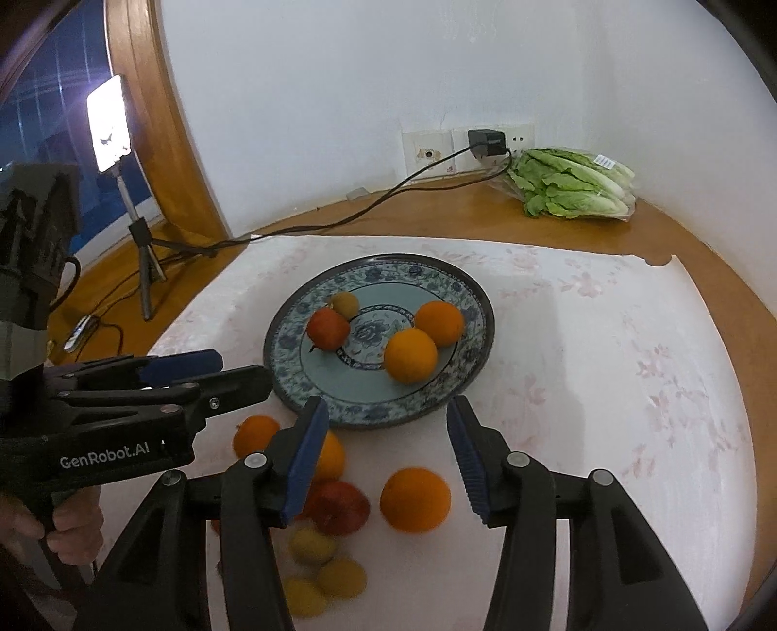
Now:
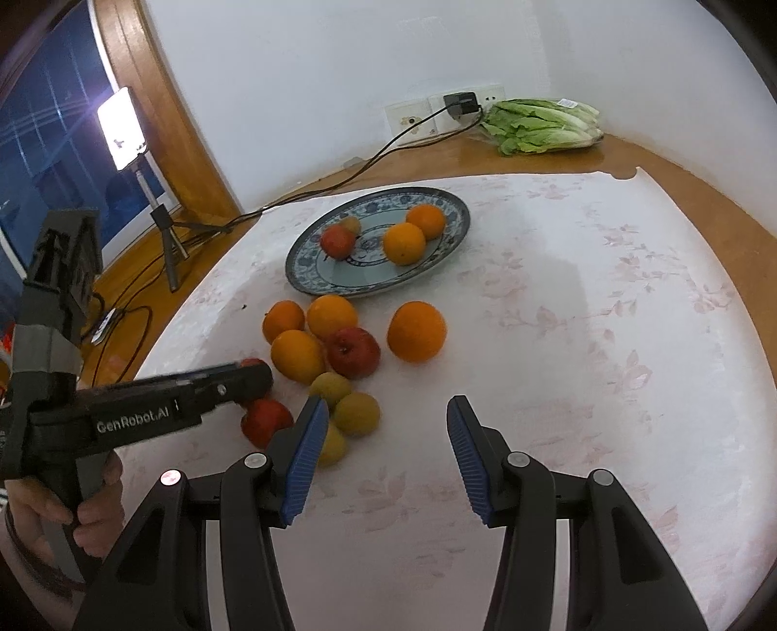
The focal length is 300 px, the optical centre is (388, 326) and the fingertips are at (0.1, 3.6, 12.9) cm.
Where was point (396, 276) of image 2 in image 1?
[397, 399]
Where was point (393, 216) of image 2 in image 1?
[398, 293]
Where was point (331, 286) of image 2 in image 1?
[317, 392]
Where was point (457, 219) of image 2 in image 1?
[477, 320]
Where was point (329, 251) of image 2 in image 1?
[316, 342]
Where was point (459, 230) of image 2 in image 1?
[479, 341]
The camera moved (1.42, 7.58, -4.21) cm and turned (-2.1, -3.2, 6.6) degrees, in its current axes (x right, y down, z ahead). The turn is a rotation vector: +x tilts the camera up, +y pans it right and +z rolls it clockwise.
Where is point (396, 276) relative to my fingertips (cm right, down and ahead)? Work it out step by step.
Match in image 1: (397, 399)
Lens distortion: small
Without the rotation = (397, 399) rotated by (2.1, 3.2, -6.6) degrees = (421, 385)
Shift in y = 385 - 276 = 109 px
Pixels from centre = 385 - 326 = 59 px
Depth = (focal length × move down - pixels from centre × move ahead) / shift = (300 × 7.58 - 59 × (-4.21)) / 109 = (2274 - (-248.39)) / 109 = 2522.39 / 109 = 23.1 cm
Right of the camera = (x - centre x) × depth / focal length = (396 - 388) × 23.1 / 300 = 0.6 cm
Down from the camera = (y - centre y) × depth / focal length = (276 - 326) × 23.1 / 300 = -3.9 cm
Offset = (right, down, depth) - fingertips = (0.6, -3.9, 23.1) - (0.1, 3.6, 12.9) = (0.5, -7.5, 10.2) cm
If I closed now, would that point be between the fingertips? no
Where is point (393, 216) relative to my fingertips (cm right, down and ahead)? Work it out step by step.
Match in image 1: (398, 293)
Lens distortion: too large to triangulate
Depth by eye ≈ 29.9 cm
Right of the camera ≈ 0.6 cm
Down from the camera ≈ -11.6 cm
Offset = (right, down, depth) - fingertips = (0.6, -11.6, 29.9) - (0.1, 3.6, 12.9) = (0.5, -15.2, 17.0) cm
If I closed now, would that point be between the fingertips? no
